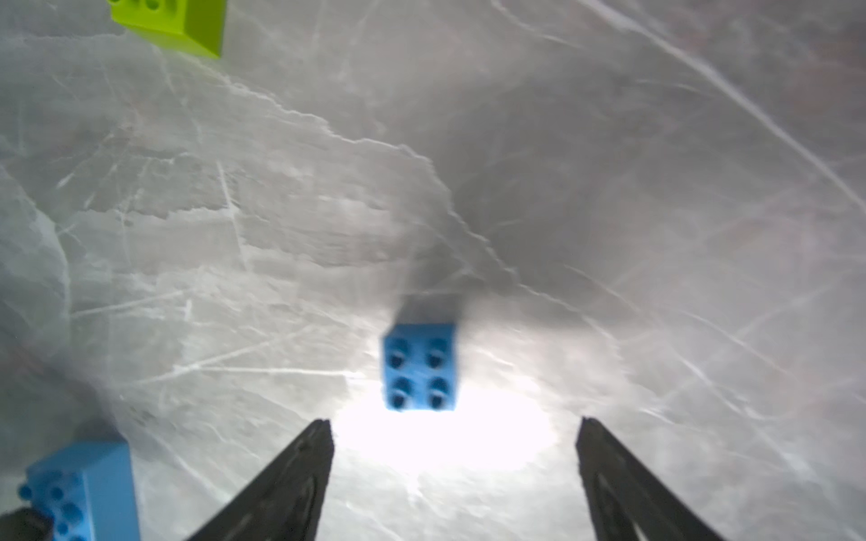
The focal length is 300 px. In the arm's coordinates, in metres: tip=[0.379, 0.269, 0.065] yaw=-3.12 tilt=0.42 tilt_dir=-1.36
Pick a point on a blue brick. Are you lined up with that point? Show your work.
Blue brick: pixel (419, 359)
Spot straight below the gripper: (455, 387)
Error right in the image ≈ -0.015 m
Error up in the image ≈ 0.011 m
Image right, in the arm's axes = (cos(yaw), sin(yaw)) = (cos(-3.12), sin(-3.12)) = (-1.000, -0.022)
Image up, in the arm's axes = (-sin(yaw), cos(yaw)) = (0.022, -1.000)
Move = error right × image right + error up × image up = -0.015 × (-1.000, -0.022) + 0.011 × (0.022, -1.000) = (0.015, -0.011) m
New position = tip + move = (0.379, 0.269) + (0.015, -0.011) = (0.394, 0.258) m
Length of the move = √(0.015² + (-0.011)²) = 0.019 m
Lined up (within 0.02 m)? 0.019 < 0.02, so yes
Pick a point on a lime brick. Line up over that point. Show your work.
Lime brick: pixel (181, 25)
Spot straight below the gripper: (455, 387)
Error right in the image ≈ -0.111 m
Error up in the image ≈ 0.138 m
Image right, in the arm's axes = (cos(yaw), sin(yaw)) = (cos(-3.12), sin(-3.12)) = (-1.000, -0.022)
Image up, in the arm's axes = (-sin(yaw), cos(yaw)) = (0.022, -1.000)
Move = error right × image right + error up × image up = -0.111 × (-1.000, -0.022) + 0.138 × (0.022, -1.000) = (0.114, -0.136) m
New position = tip + move = (0.379, 0.269) + (0.114, -0.136) = (0.493, 0.133) m
Length of the move = √(0.114² + (-0.136)²) = 0.177 m
Lined up before the move (within 0.02 m)? 0.177 ≥ 0.02, so no
